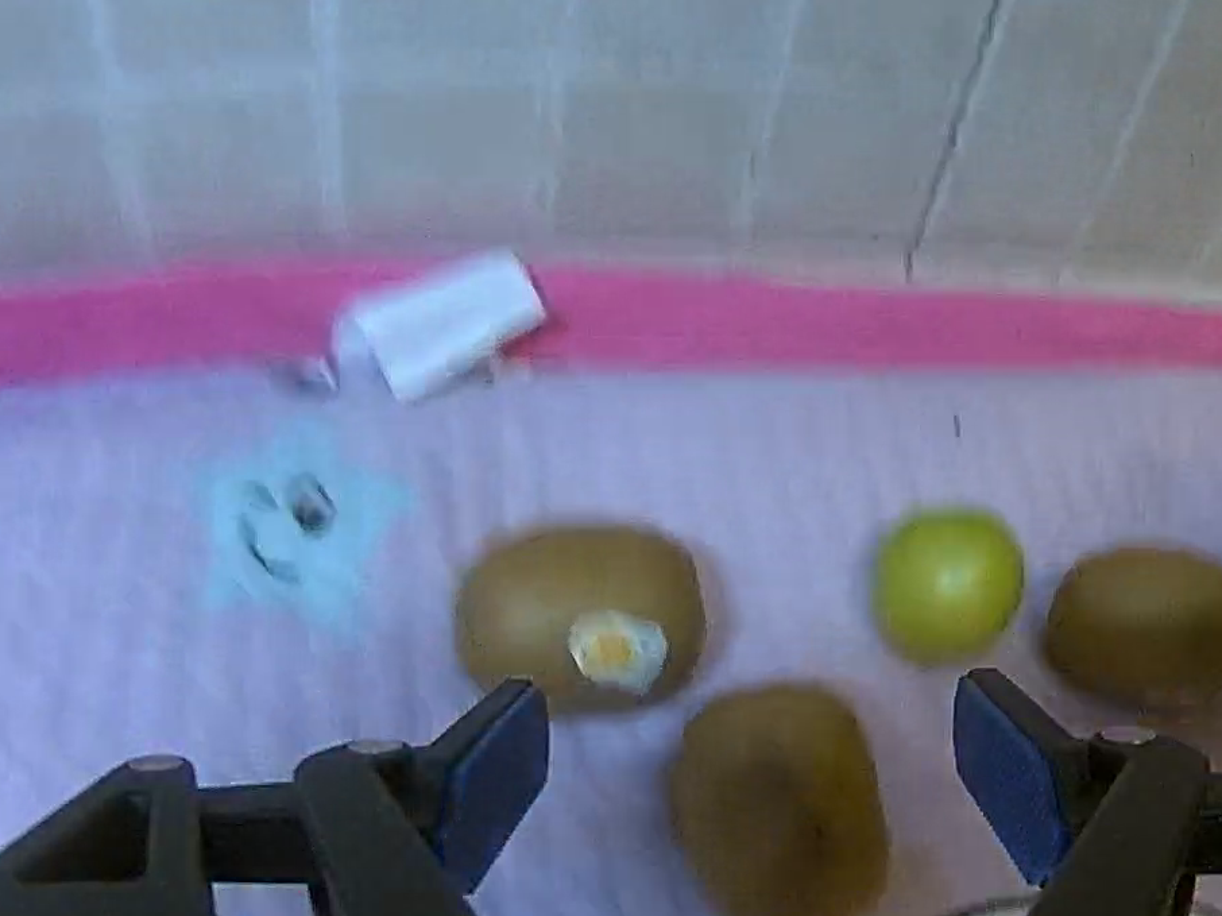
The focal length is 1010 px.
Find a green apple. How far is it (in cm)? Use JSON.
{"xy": [946, 584], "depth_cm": 29.0}
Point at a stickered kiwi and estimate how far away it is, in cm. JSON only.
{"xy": [580, 614], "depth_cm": 25.0}
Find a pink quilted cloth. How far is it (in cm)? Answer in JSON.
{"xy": [7, 588], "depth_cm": 22.1}
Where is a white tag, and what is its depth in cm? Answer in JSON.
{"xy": [445, 321], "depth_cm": 31.9}
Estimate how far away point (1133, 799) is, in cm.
8.7
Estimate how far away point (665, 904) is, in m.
0.240
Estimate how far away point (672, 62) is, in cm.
31.1
